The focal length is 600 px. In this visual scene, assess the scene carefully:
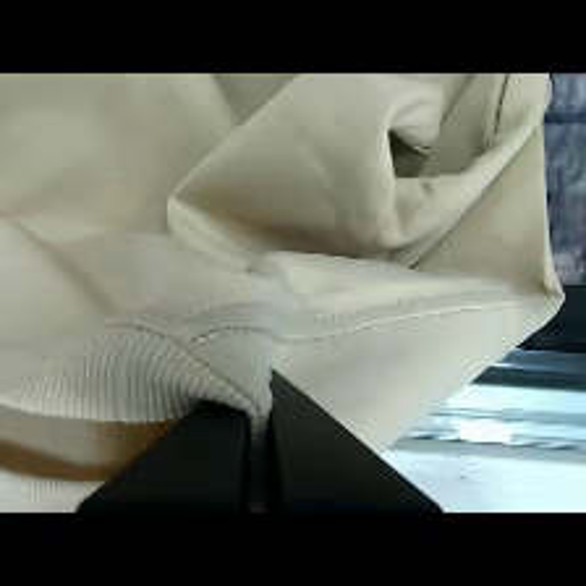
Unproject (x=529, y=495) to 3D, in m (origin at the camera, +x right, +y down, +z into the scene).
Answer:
(0.176, 0.109, 0.382)

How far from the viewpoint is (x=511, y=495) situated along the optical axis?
1.257ft

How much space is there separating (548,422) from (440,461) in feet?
0.223

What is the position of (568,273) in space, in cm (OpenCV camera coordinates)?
(17.1, -2.8, 32.6)

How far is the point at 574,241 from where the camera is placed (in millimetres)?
319

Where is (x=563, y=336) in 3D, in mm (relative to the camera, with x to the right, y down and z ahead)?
(179, 7, 346)

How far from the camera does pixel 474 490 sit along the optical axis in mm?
384

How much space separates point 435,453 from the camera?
0.379m

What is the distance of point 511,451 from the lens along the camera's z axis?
374mm

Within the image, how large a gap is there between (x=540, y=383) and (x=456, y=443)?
6.2cm

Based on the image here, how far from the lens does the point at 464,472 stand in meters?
0.381

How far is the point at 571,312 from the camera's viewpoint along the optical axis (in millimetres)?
341

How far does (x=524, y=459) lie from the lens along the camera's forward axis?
14.73 inches

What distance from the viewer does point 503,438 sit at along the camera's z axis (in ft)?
1.218
